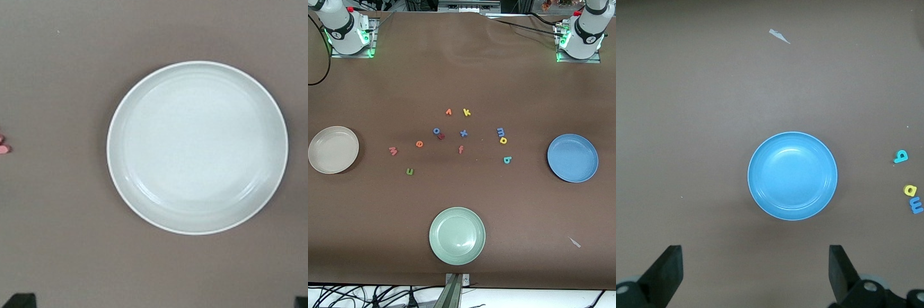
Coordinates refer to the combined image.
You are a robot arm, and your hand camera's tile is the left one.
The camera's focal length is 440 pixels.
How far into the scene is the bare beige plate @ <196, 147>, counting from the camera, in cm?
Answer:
50
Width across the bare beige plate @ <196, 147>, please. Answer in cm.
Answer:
20
